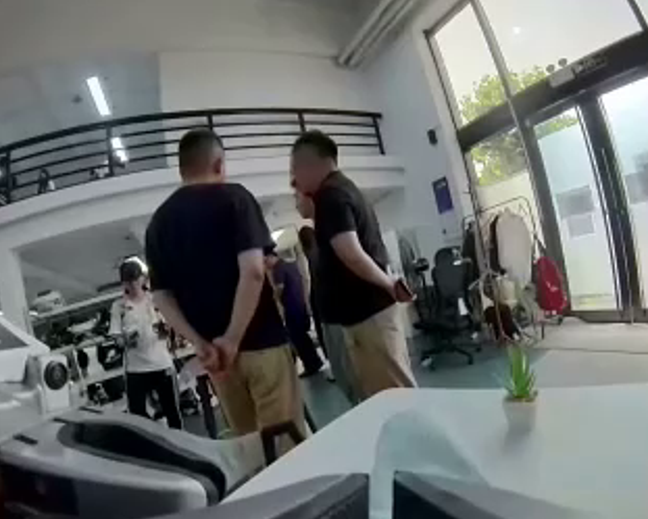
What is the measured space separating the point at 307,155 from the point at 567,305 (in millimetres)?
3180

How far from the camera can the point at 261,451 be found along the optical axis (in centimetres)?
88.8

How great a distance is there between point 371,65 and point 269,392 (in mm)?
5279

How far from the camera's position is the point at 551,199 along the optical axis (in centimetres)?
291.6

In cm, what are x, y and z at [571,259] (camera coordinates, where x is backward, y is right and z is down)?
(-276.3, 264.0, -9.3)

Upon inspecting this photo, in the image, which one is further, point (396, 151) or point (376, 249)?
point (396, 151)

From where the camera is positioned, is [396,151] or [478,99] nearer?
[478,99]

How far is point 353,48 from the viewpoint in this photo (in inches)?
174.61

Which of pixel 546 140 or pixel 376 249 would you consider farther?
pixel 546 140

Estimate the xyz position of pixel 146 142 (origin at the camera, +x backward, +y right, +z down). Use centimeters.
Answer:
(-362.0, -213.2, -143.1)

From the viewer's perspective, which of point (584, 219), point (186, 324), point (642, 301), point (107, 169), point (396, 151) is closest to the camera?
point (186, 324)

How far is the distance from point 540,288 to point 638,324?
1.05 metres

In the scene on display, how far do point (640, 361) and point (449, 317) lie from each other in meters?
1.66

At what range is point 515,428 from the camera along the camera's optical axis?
1.190 feet

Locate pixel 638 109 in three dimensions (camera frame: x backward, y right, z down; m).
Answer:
(-1.904, 2.695, -1.516)

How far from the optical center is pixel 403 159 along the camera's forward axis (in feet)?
14.84

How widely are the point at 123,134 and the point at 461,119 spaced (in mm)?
4135

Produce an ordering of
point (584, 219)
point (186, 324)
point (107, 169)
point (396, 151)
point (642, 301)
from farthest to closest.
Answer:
point (396, 151)
point (107, 169)
point (584, 219)
point (642, 301)
point (186, 324)

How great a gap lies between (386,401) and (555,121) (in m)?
3.59

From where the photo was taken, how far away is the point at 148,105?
3786 millimetres

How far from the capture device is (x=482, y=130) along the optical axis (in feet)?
11.40

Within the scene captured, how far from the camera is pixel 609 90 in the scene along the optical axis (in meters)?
2.12

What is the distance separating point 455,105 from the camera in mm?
3806
